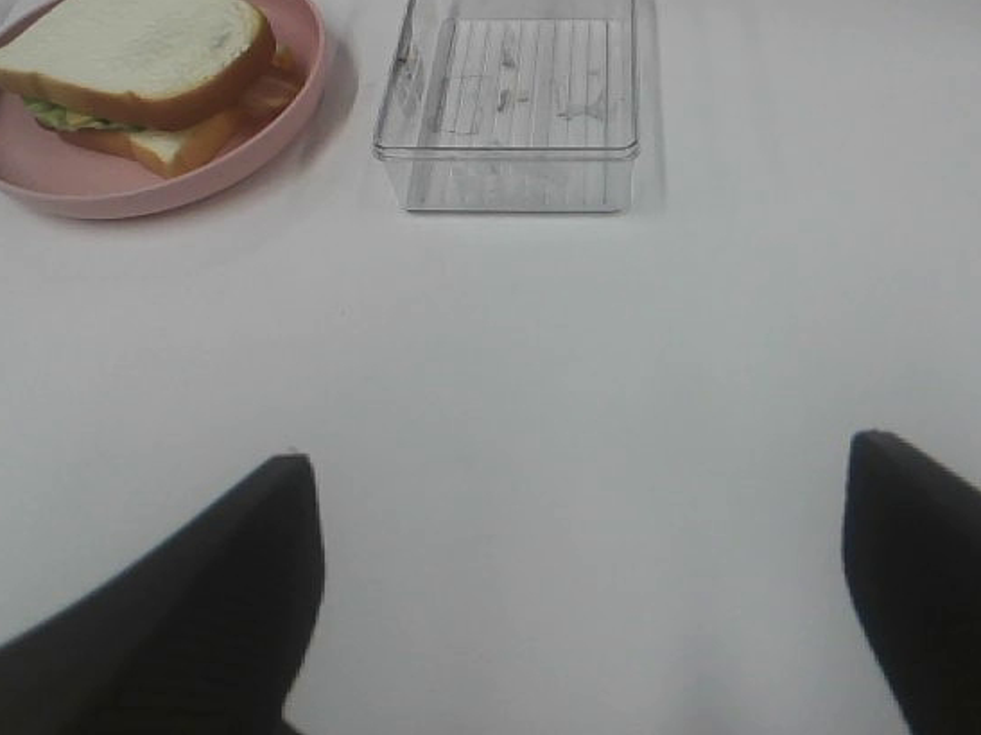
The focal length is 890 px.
For a straight-on approach to the sandwich, what lateral and vertical repositioning does the gripper need first, in cm?
=> left: 21.2, then up: 0.4
What's the forward offset of the sandwich from the fingertips along the tool axis, in cm? Digits only.
=> 38.4
